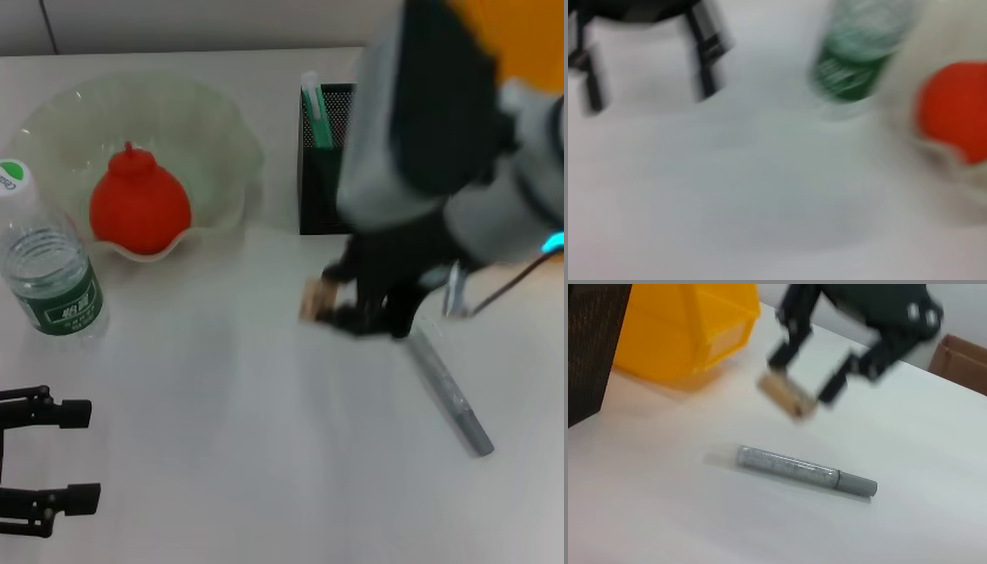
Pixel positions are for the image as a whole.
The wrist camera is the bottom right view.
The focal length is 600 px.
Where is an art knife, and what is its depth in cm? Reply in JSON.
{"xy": [806, 470], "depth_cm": 43.5}
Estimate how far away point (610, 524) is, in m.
0.33
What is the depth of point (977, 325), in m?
2.54
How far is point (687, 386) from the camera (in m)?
0.52
